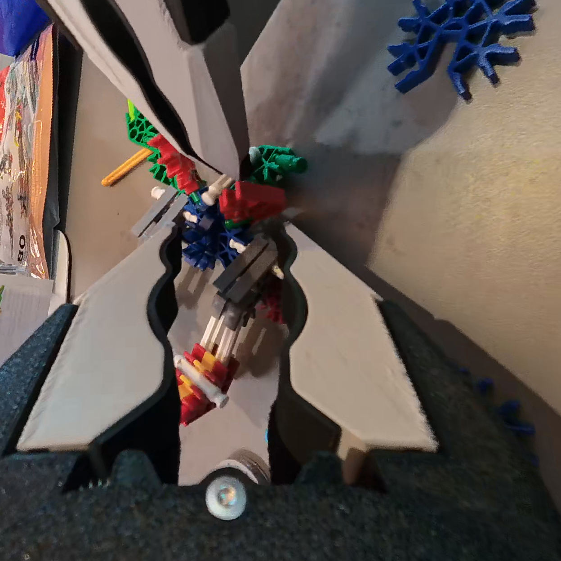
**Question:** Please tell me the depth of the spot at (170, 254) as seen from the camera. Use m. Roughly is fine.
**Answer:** 0.11

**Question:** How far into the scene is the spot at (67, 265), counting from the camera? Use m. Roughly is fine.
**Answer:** 0.30

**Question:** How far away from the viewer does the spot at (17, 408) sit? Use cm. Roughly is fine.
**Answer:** 6

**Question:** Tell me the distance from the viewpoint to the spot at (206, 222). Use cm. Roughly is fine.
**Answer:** 15

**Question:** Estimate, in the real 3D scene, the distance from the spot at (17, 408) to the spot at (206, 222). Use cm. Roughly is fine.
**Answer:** 10

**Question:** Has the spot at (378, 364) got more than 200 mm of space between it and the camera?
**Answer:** Nope.

